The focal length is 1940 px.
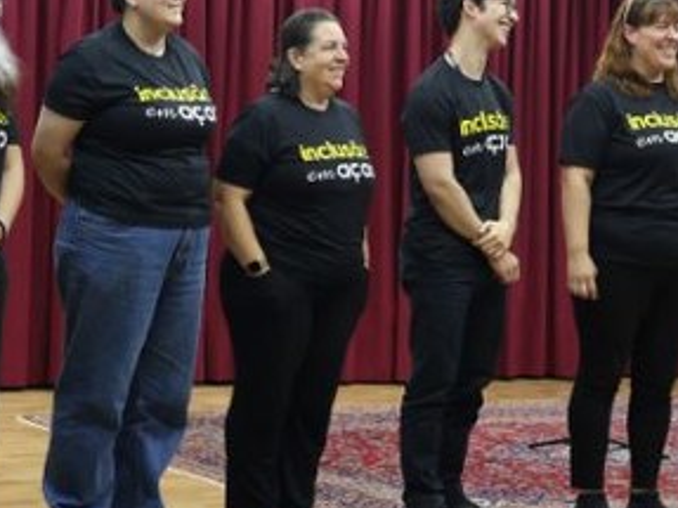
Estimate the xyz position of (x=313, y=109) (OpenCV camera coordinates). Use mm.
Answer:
(-63, -351, 4733)

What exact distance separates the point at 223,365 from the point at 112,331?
437 centimetres

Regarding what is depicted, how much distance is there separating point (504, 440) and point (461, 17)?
7.87 feet

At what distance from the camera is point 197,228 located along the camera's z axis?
14.8 ft

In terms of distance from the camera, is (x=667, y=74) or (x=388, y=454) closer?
(x=667, y=74)

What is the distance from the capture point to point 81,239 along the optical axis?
4376mm

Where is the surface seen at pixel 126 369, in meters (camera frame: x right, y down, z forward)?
(-0.49, 0.27, 4.42)

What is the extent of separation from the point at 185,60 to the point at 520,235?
5241 mm

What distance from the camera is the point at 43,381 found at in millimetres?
8240

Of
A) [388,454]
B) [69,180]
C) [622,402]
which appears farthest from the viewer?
[622,402]

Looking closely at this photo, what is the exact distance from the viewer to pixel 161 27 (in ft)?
14.6

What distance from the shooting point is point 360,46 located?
9071mm

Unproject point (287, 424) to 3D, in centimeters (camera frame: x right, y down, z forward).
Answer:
(-13, 42, 480)

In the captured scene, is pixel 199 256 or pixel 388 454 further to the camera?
pixel 388 454

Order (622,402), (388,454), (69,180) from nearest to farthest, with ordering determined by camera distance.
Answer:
(69,180)
(388,454)
(622,402)

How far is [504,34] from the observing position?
16.7ft

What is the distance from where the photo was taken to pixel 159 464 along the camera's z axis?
462cm

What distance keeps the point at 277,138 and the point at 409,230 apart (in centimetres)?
54

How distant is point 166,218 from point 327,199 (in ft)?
1.48

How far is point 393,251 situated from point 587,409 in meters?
4.22

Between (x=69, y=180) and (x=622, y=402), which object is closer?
(x=69, y=180)

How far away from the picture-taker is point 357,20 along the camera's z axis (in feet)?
29.7

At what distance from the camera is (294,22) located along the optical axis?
15.5ft
